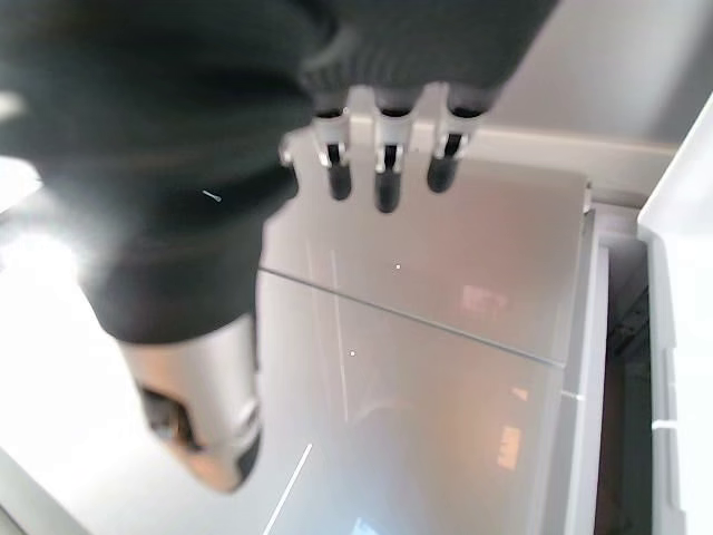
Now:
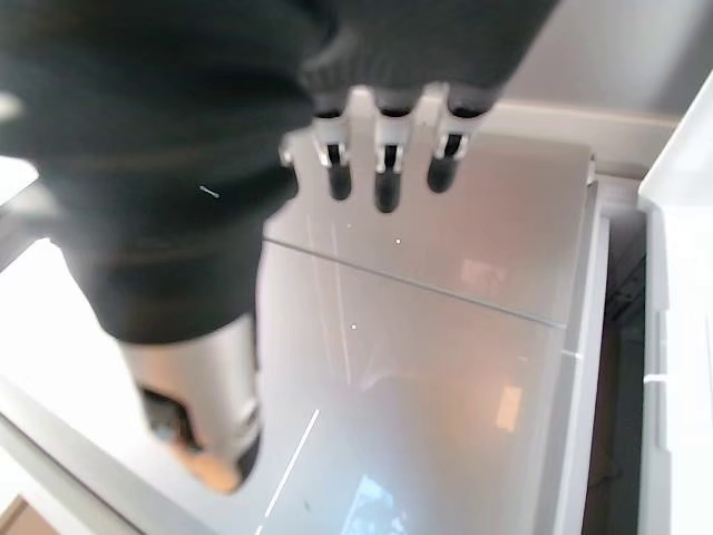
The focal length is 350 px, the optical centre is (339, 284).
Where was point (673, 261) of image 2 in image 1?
[678, 294]
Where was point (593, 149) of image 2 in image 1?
[589, 177]
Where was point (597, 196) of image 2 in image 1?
[595, 225]
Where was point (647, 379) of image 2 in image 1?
[656, 425]
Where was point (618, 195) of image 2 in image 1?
[617, 224]
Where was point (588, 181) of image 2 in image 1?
[585, 209]
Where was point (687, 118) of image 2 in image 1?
[687, 144]
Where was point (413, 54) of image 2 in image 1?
on the gripper
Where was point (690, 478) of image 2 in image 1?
out of view
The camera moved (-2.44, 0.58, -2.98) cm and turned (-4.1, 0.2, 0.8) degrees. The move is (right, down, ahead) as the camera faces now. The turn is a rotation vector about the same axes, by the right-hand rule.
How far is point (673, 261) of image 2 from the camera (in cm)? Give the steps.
In image 1: (678, 294)
Lens distortion: small
Without the rotation = (678, 294) rotated by (4.1, -0.2, -0.8) degrees = (676, 264)
Parallax in x = 676 - 673 = 3 px, too small to triangulate
Depth by eye ≈ 50.8 cm
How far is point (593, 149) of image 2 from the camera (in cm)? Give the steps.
In image 1: (589, 177)
Lens distortion: small
Without the rotation = (589, 177) rotated by (4.1, -0.2, -0.8) degrees = (592, 146)
Parallax in y = 146 - 149 = -3 px, too small to triangulate
Depth by eye ≈ 65.0 cm
